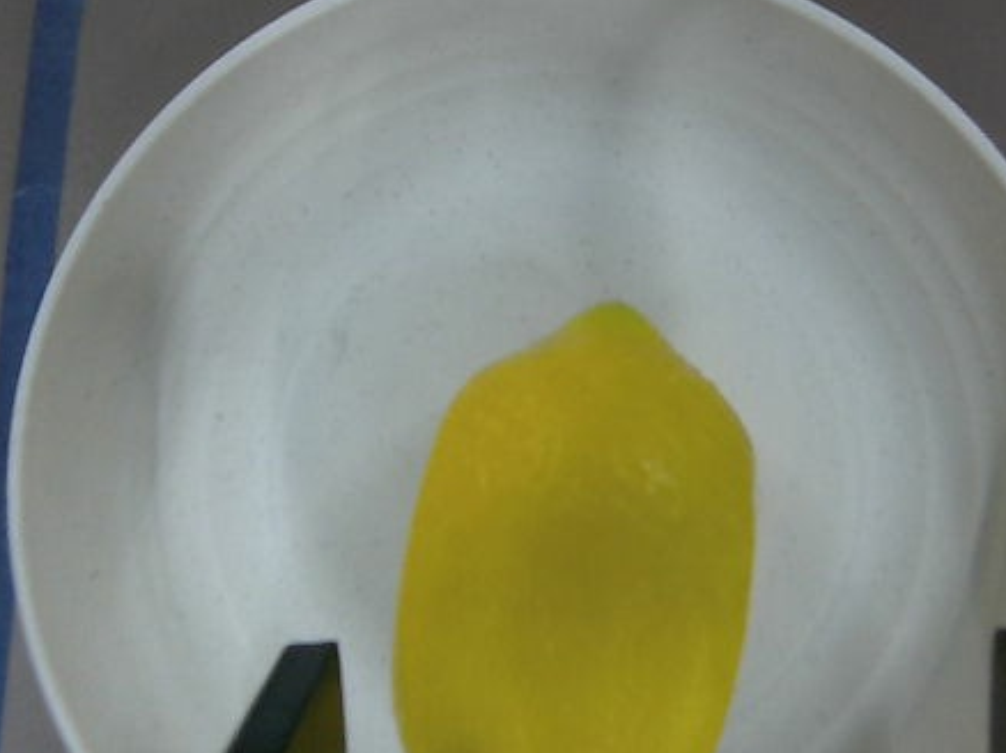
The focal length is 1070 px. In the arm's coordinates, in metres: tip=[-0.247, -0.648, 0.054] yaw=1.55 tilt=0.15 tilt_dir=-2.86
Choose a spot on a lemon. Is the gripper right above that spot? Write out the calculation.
Lemon: at (573, 598)
Going straight down, the gripper lands at: (659, 659)
Offset right in the image ≈ -0.013 m
Offset up in the image ≈ 0.011 m
Image right, in the arm's axes = (cos(yaw), sin(yaw)) = (cos(1.55), sin(1.55)) = (0.021, 1.000)
Image up, in the arm's axes = (-sin(yaw), cos(yaw)) = (-1.000, 0.021)
Move = offset right × image right + offset up × image up = -0.013 × (0.021, 1.000) + 0.011 × (-1.000, 0.021) = (-0.011, -0.013) m
Target = tip + move = (-0.247, -0.648) + (-0.011, -0.013) = (-0.258, -0.661) m
Length of the move = √((-0.011)² + (-0.013)²) = 0.017 m
Lined up (within 0.02 m)? 0.017 < 0.02, so yes
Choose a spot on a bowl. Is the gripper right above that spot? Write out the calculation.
Bowl: at (471, 148)
Going straight down, the gripper lands at: (659, 659)
Offset right in the image ≈ -0.034 m
Offset up in the image ≈ 0.085 m
Image right, in the arm's axes = (cos(yaw), sin(yaw)) = (cos(1.55), sin(1.55)) = (0.021, 1.000)
Image up, in the arm's axes = (-sin(yaw), cos(yaw)) = (-1.000, 0.021)
Move = offset right × image right + offset up × image up = -0.034 × (0.021, 1.000) + 0.085 × (-1.000, 0.021) = (-0.086, -0.032) m
Target = tip + move = (-0.247, -0.648) + (-0.086, -0.032) = (-0.333, -0.680) m
Length of the move = √((-0.086)² + (-0.032)²) = 0.092 m
Lined up (within 0.02 m)? 0.092 ≥ 0.02, so no
